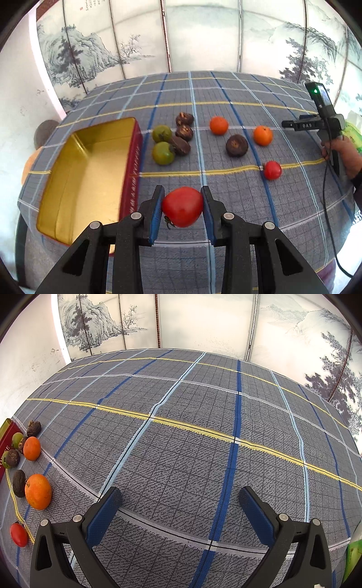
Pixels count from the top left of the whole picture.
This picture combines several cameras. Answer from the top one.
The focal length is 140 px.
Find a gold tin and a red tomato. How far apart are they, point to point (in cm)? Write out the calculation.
Gold tin: at (90, 171), depth ≈ 23.4 cm
Red tomato: at (182, 206), depth ≈ 9.0 cm
Gap across the image ≈ 18.3 cm
Depth gap = 23.4 - 9.0 = 14.4 cm
Straight-line distance = √(gap across the image² + depth gap²) = √(18.3² + 14.4²) = 23.3 cm
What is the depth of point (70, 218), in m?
0.168
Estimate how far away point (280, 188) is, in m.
0.180
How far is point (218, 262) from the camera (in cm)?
12.6
